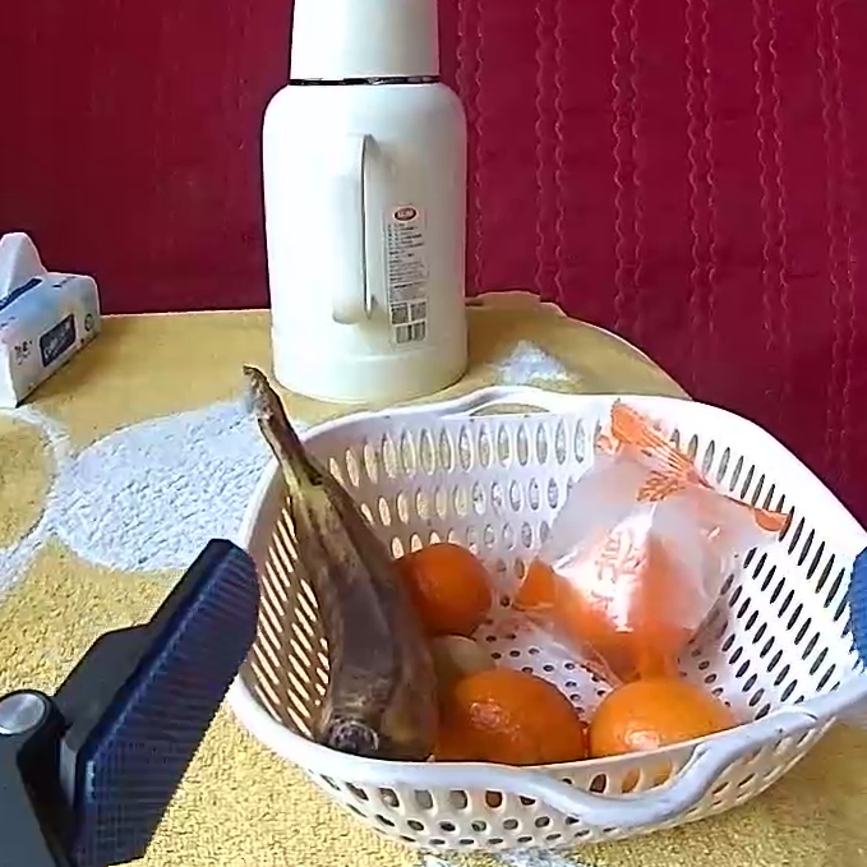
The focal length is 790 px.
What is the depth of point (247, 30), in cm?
89.9
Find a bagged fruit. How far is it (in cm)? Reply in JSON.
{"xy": [636, 559], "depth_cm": 22.8}
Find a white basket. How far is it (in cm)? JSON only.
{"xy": [480, 467], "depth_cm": 27.8}
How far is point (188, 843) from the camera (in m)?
0.163
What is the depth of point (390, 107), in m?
0.406
